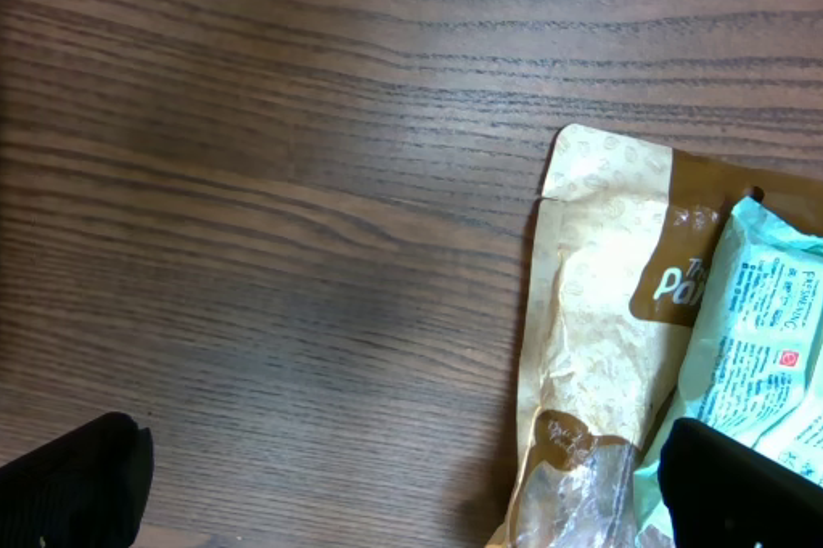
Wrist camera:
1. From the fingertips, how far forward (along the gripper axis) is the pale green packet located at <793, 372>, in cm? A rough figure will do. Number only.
7
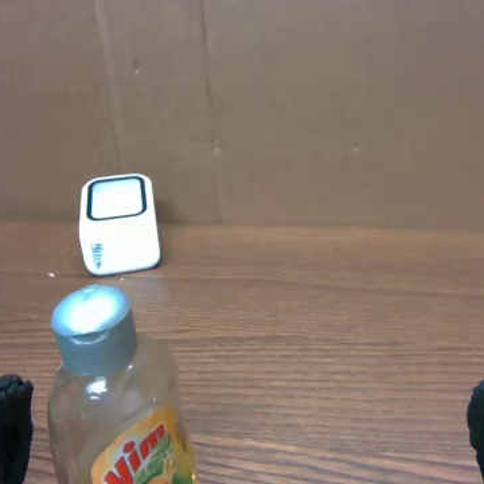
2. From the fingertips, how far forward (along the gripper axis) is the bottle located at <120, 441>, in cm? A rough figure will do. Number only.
6
